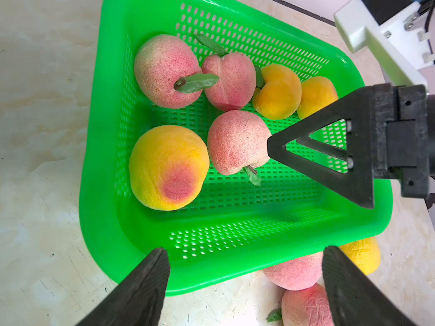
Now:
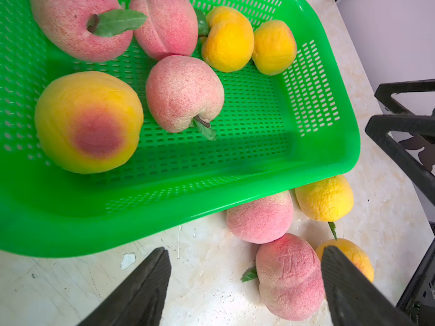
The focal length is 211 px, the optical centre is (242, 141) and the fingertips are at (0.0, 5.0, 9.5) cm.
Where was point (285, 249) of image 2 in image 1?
[313, 300]
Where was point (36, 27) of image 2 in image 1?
[135, 81]
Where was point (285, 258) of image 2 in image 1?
[312, 309]
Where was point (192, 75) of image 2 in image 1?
[251, 132]
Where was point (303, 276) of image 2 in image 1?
out of view
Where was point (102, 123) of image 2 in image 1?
[184, 176]
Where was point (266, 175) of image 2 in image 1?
[303, 231]
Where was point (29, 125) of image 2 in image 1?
[126, 169]
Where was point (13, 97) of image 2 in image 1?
[122, 147]
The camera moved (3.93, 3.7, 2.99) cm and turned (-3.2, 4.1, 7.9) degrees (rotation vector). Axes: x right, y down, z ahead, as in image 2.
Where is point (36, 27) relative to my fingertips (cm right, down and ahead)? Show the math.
Same point in image 1: (135, 81)
Lens distortion: small
With the camera's turn undone = (135, 81) rotated by (3.2, -4.1, -7.9) degrees = (105, 83)
Parallax in x = 105 - 36 = 69 px
Pixels from centre = 105 - 242 = -137 px
Depth = (focal length * move right - pixels from centre * move ahead) / parallax = (211 * 3.93 - (-137) * 2.99) / 69 = (829.23 - (-409.63)) / 69 = 1238.86 / 69 = 18.0 cm
Right of the camera: about -17.7 cm
Down from the camera: about -9.2 cm
From the fingertips = (right, down, depth) - fingertips = (-17.7, -9.2, 18.0) - (0.0, 5.0, 9.5) = (-17.7, -14.2, 8.5) cm
Between the fingers? no
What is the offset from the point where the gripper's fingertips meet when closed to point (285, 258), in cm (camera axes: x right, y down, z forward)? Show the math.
Same point in image 1: (312, 309)
Lens distortion: small
With the camera's turn undone = (312, 309) rotated by (3.2, -4.1, -7.9) degrees = (313, 278)
Parallax in x = 313 - 285 = 28 px
Pixels from centre = 313 - 242 = 71 px
Depth = (focal length * move right - pixels from centre * move ahead) / parallax = (211 * 3.93 - 71 * 2.99) / 28 = (829.23 - 212.29) / 28 = 616.94 / 28 = 22.0 cm
Right of the camera: about 4.5 cm
Down from the camera: about 11.5 cm
From the fingertips = (right, down, depth) - fingertips = (4.5, 11.5, 22.0) - (0.0, 5.0, 9.5) = (4.5, 6.5, 12.5) cm
Between the fingers? no
